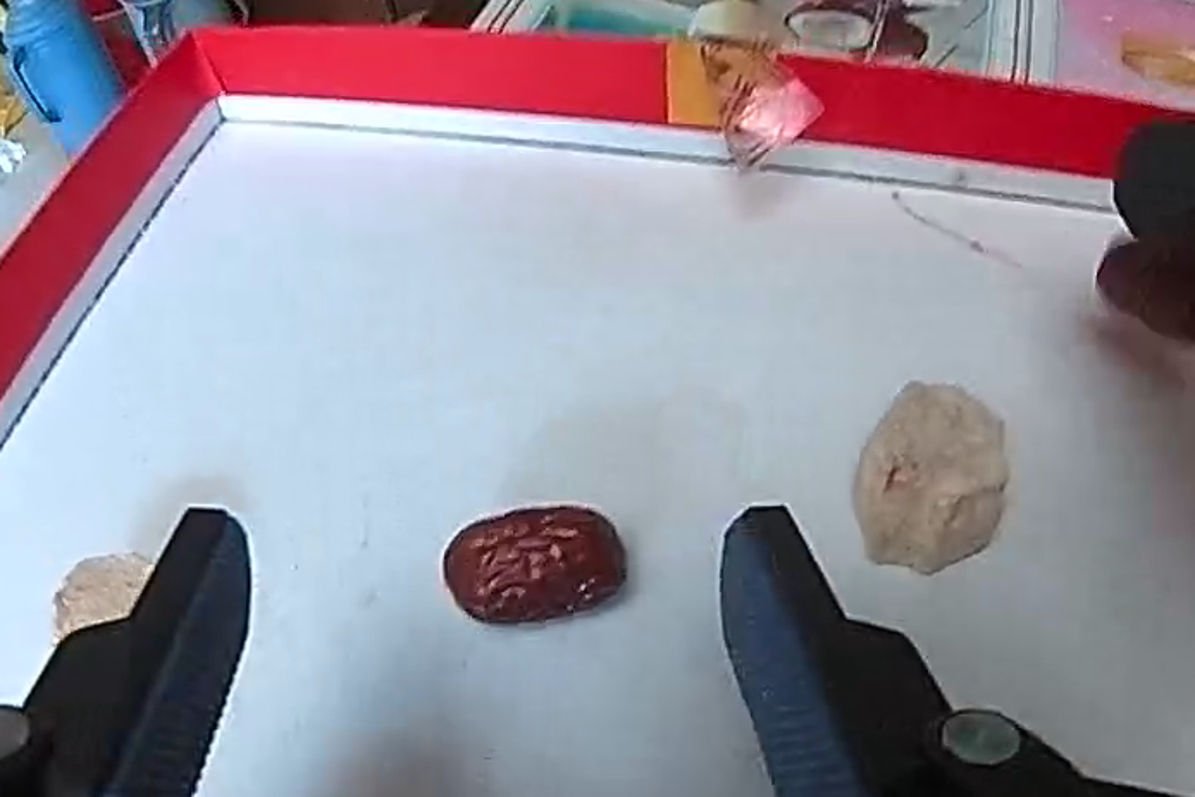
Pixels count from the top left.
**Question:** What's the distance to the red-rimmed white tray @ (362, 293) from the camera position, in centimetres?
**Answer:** Approximately 22.9 centimetres

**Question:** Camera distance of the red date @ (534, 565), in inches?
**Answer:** Approximately 6.4 inches

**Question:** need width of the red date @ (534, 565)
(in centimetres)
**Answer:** Approximately 1.9 centimetres

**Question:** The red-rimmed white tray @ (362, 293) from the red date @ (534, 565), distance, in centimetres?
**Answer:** Approximately 8.5 centimetres

